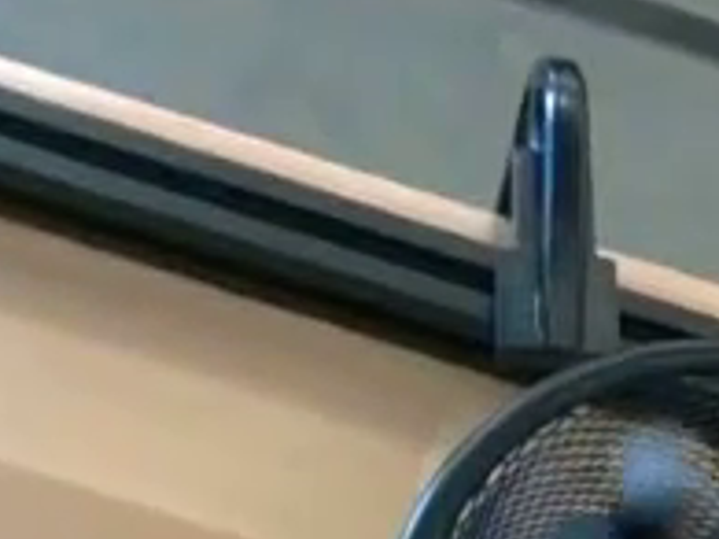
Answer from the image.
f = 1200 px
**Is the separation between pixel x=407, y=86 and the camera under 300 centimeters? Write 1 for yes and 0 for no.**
1

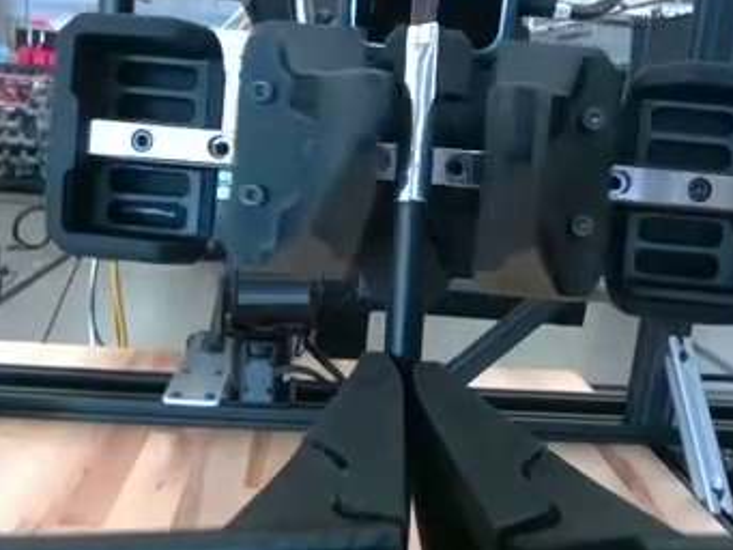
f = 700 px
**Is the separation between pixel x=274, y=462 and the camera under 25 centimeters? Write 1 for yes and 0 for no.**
0

